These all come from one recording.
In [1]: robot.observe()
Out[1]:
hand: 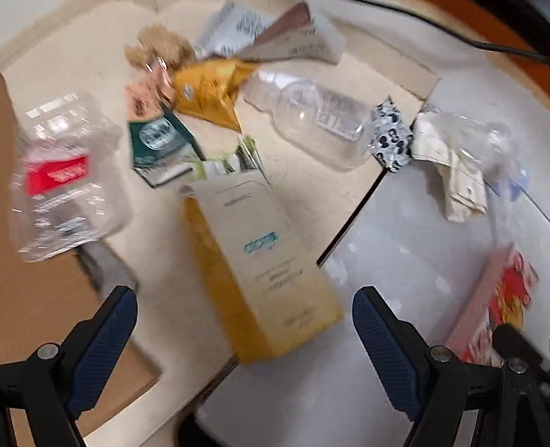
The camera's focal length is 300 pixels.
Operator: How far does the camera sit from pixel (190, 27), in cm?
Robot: around 31.9cm
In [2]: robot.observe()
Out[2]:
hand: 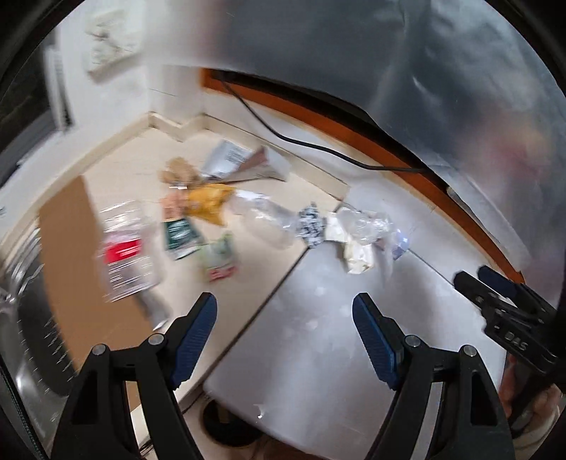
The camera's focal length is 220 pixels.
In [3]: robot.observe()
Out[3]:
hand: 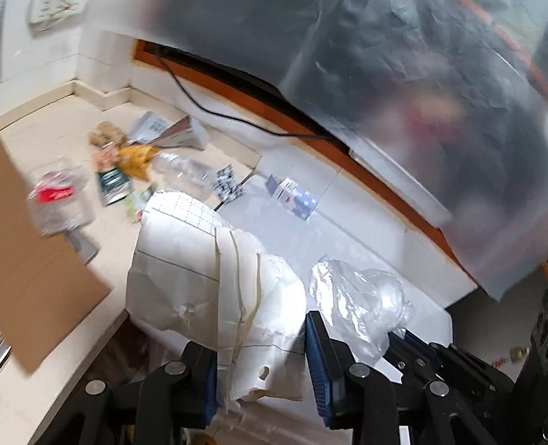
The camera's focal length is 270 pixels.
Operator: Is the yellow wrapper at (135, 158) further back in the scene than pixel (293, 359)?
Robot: yes
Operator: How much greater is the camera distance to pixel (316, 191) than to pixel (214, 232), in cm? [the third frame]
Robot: around 43.5cm
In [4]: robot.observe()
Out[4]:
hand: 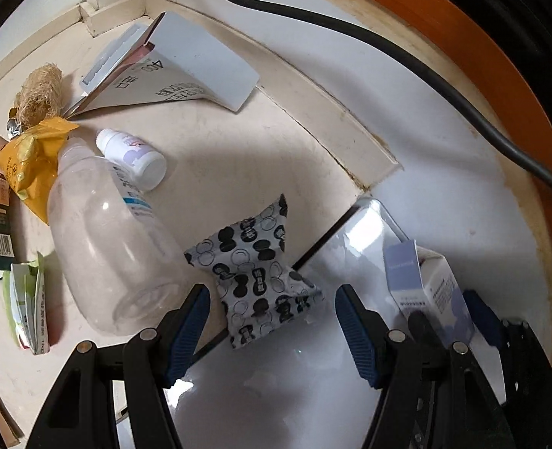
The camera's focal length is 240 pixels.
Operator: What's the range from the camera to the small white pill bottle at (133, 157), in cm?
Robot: around 10.7cm
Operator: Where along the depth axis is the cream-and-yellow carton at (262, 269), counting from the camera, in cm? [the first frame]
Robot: around 16.8cm
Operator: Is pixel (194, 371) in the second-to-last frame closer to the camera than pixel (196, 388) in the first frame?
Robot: yes
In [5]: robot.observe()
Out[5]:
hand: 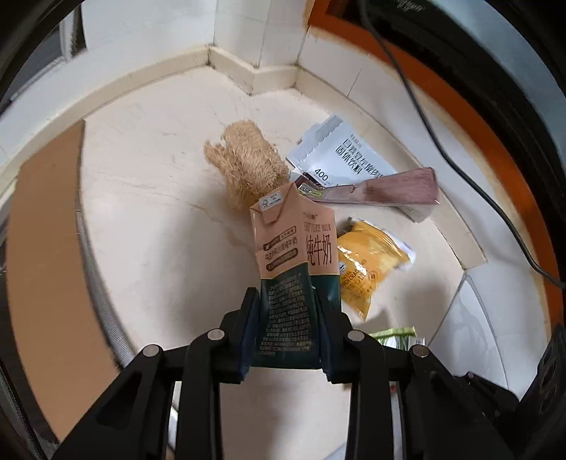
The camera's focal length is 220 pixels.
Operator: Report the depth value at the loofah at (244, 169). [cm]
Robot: around 15.1cm
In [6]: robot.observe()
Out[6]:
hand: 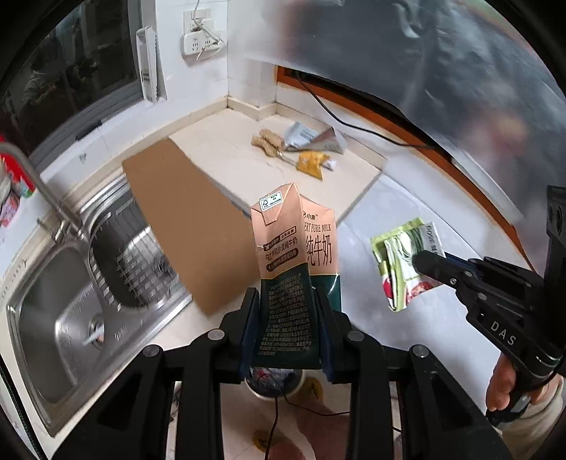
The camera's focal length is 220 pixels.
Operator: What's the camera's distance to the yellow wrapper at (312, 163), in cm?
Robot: around 44.3cm
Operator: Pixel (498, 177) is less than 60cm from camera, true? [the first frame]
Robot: yes
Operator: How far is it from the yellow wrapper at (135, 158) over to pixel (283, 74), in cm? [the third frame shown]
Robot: around 26.9cm
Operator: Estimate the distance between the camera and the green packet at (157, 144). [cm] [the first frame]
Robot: around 20.0cm
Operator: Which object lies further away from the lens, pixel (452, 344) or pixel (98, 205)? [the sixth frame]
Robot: pixel (98, 205)
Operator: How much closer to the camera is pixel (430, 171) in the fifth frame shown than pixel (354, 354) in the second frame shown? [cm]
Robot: 11.8cm
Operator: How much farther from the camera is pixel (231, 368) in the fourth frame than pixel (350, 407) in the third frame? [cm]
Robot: 5.5cm
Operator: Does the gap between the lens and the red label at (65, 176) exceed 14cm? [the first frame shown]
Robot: yes
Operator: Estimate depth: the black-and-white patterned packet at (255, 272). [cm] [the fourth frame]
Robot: around 11.1cm
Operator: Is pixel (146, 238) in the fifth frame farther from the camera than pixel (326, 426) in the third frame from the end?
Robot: yes
